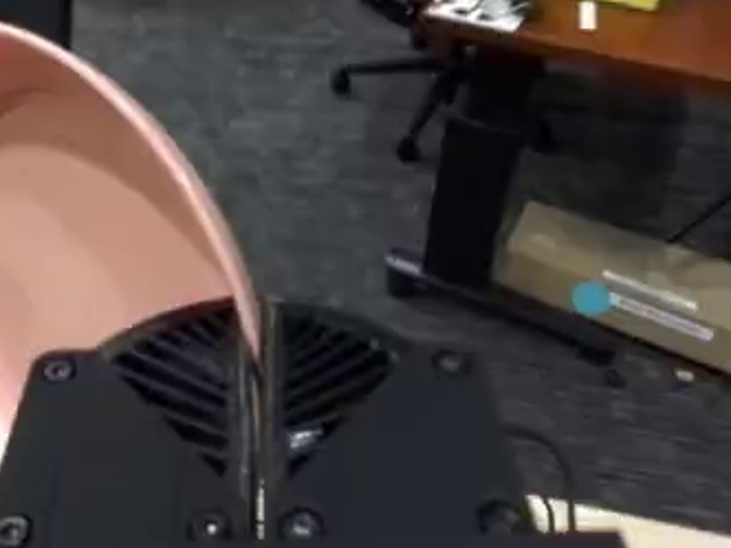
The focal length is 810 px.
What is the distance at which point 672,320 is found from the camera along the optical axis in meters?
2.006

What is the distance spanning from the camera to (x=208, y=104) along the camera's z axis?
2796mm

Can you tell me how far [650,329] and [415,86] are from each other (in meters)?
1.306

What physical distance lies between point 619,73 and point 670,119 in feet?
5.310

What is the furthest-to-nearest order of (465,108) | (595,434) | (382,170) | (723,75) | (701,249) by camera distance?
(382,170) → (701,249) → (595,434) → (465,108) → (723,75)

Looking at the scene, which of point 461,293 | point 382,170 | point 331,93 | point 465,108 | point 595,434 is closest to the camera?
point 465,108

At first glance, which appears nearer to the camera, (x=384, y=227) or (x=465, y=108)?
(x=465, y=108)

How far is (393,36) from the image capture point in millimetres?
3196

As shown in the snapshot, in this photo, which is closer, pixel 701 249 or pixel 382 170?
pixel 701 249

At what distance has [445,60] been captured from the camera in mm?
2751

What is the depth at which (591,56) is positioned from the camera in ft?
4.503

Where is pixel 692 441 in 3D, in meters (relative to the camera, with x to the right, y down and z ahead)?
(0.699, 0.361, 1.891)

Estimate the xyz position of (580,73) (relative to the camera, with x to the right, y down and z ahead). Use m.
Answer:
(0.772, -0.736, 3.057)

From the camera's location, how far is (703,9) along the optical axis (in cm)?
149.0

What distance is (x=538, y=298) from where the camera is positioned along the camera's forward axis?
2143 mm

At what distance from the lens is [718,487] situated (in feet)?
5.969

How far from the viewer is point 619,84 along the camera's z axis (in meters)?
3.006

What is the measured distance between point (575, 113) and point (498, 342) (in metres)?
1.147

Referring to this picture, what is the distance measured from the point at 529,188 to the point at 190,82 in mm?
1265

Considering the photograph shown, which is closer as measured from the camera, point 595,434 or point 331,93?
point 595,434

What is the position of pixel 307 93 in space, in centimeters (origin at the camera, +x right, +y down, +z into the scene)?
(-21.2, -65.2, 287.8)

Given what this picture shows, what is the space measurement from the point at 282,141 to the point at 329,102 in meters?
0.285

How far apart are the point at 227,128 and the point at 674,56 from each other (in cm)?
164.1
